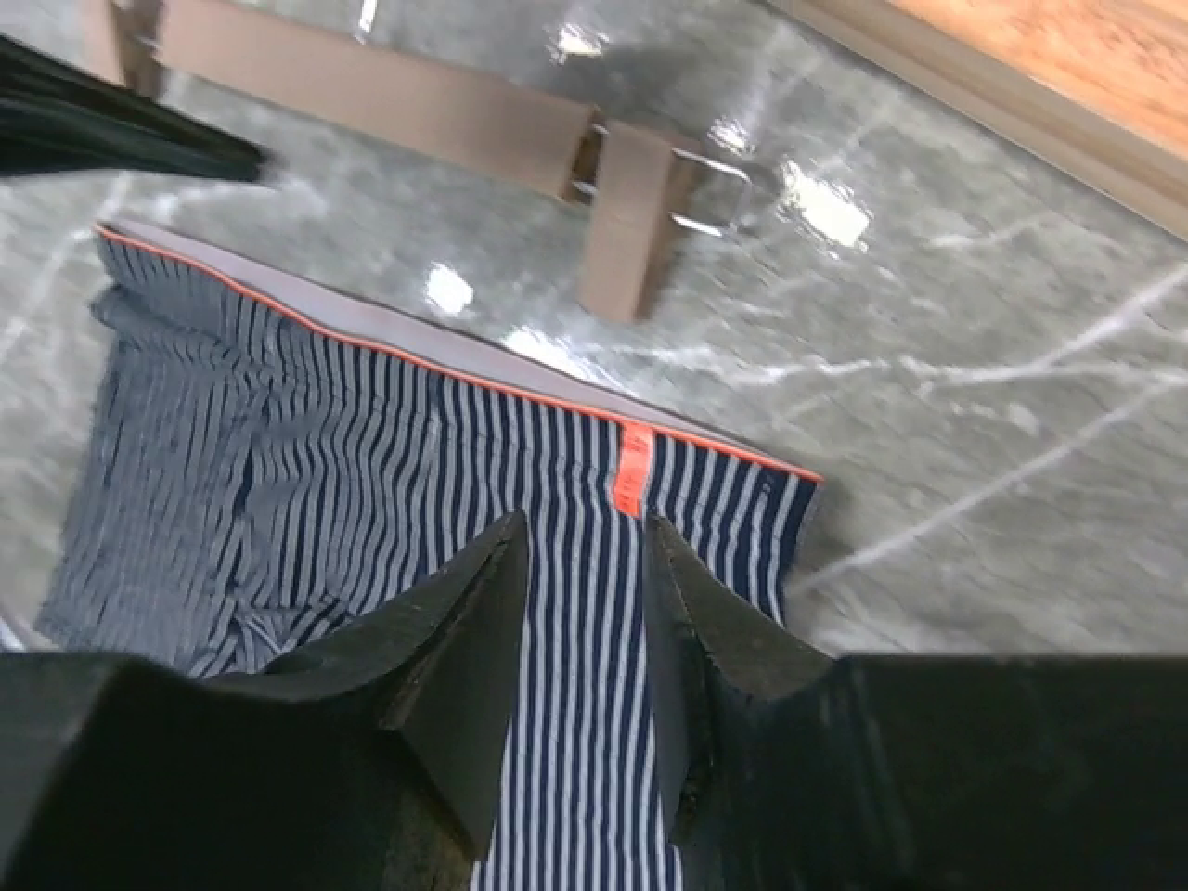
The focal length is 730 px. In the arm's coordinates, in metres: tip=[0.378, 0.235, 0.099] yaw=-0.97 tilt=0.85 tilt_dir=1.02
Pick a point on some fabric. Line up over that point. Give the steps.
Fabric: at (283, 472)
Where the gripper would land: (698, 476)
Error right in the picture ≈ -0.181 m
Error up in the picture ≈ -0.013 m
Picture right, in the arm's axes = (cos(yaw), sin(yaw)) = (cos(-0.97), sin(-0.97)) = (0.565, -0.825)
Picture up, in the arm's axes = (-sin(yaw), cos(yaw)) = (0.825, 0.565)
Move = error right × picture right + error up × picture up = -0.181 × (0.565, -0.825) + (-0.013) × (0.825, 0.565) = (-0.113, 0.142) m
Target = tip + move = (0.378, 0.235) + (-0.113, 0.142) = (0.265, 0.377) m
Distance to move = √((-0.113)² + 0.142²) = 0.181 m
Lined up to begin with (within 0.02 m)? 0.181 ≥ 0.02, so no
